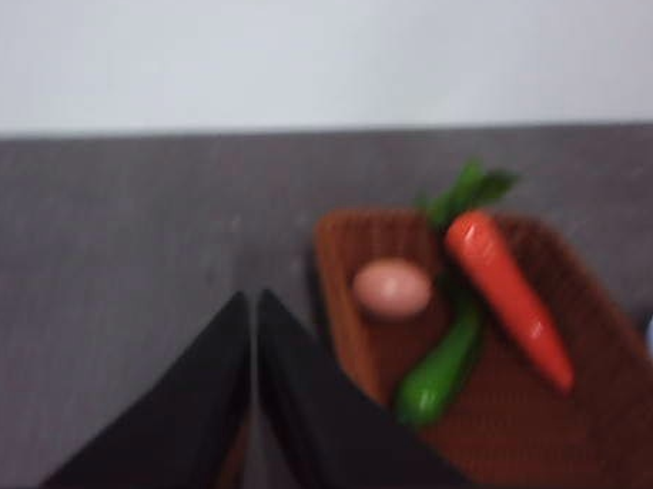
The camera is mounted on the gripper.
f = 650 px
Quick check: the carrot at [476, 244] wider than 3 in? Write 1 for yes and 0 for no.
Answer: 0
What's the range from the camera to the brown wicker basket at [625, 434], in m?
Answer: Maybe 0.39 m.
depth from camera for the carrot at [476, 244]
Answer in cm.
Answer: Its depth is about 49 cm.
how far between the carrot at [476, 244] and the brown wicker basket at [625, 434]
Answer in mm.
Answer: Roughly 153 mm in a straight line.
